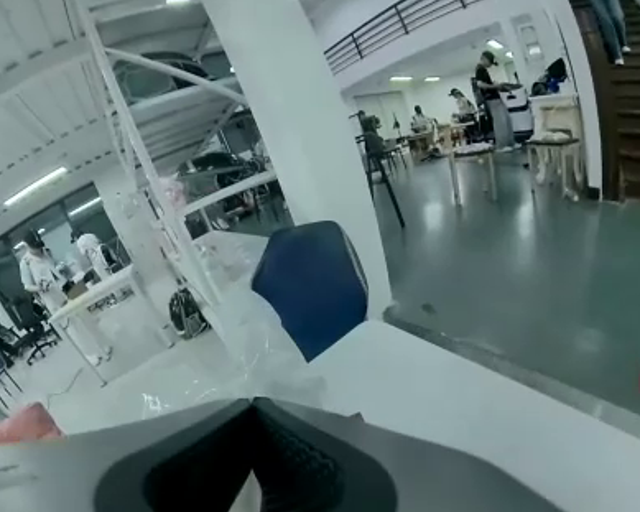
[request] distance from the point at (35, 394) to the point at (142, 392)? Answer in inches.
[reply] 84.9in.
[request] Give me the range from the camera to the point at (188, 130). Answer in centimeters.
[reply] 124.0cm.
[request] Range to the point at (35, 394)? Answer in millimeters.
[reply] 1490mm.
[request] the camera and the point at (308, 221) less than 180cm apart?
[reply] Yes.
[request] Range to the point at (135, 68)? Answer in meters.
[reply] 0.665m.
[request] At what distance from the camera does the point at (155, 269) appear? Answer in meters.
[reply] 4.636m.
